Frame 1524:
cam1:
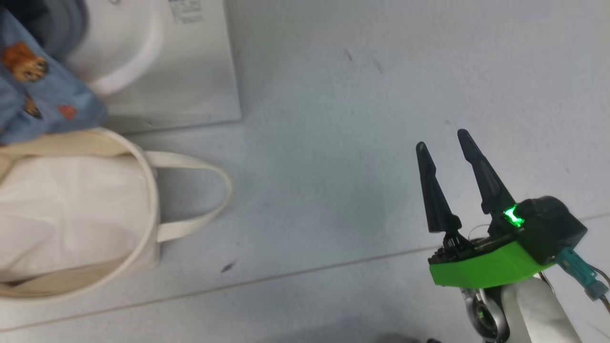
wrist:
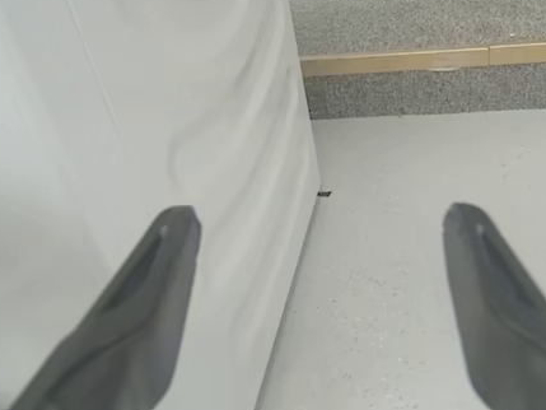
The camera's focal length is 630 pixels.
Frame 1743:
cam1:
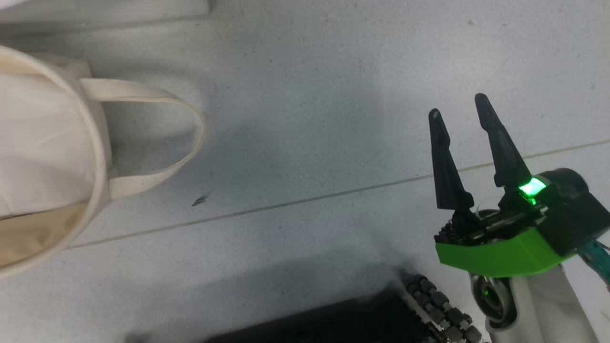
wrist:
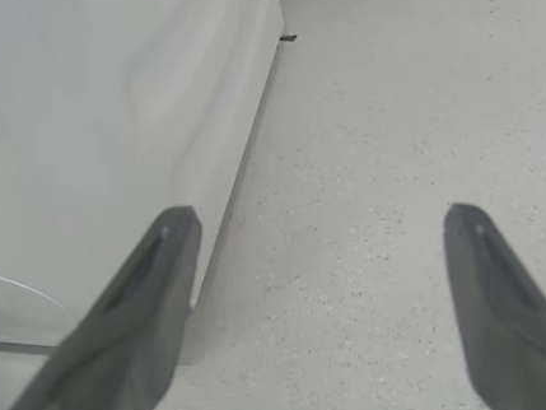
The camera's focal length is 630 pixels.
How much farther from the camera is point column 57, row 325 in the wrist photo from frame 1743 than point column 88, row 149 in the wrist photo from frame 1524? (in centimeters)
11.6 cm.
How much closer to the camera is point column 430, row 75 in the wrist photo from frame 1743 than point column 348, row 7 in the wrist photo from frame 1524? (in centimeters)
39.0 cm.
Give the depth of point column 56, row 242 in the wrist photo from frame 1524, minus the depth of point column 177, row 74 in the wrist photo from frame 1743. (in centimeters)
-9.5 cm.
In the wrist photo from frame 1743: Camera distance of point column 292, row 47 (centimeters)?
Around 73.2 cm.
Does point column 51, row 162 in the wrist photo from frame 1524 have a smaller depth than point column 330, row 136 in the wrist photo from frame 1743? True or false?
True.
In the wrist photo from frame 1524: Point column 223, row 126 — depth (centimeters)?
Around 52.9 cm.
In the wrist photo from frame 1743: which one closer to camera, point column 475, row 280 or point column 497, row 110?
Point column 475, row 280.
